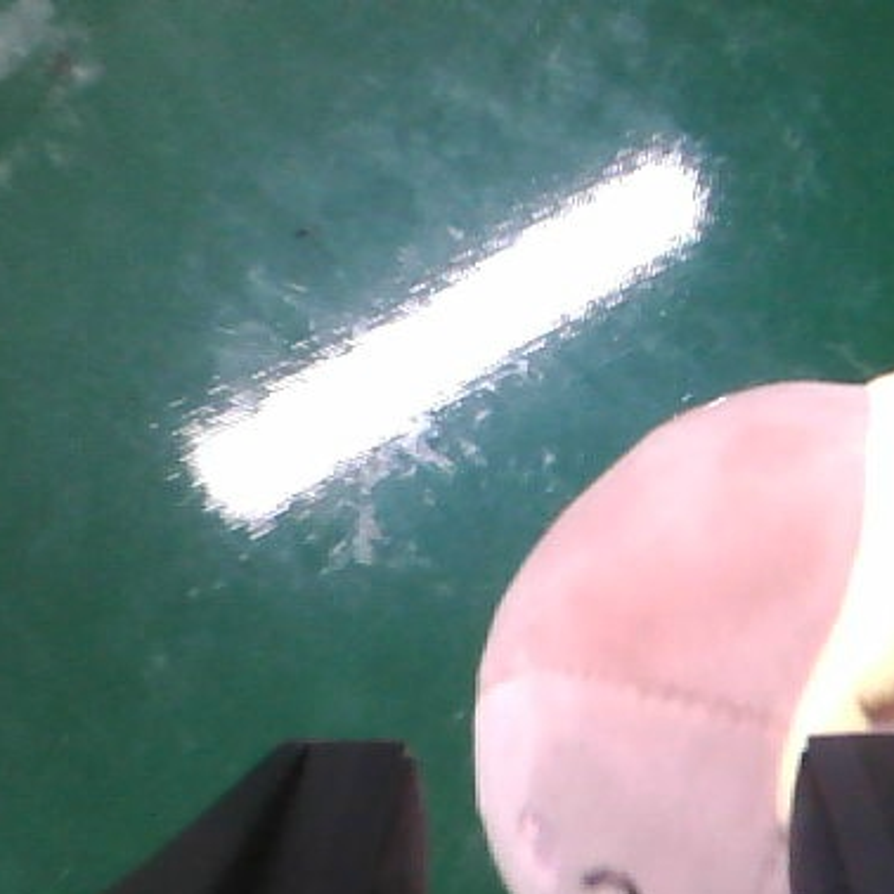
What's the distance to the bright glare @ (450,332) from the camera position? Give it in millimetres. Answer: 236 millimetres.
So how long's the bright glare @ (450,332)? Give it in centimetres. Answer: 12.0 centimetres.
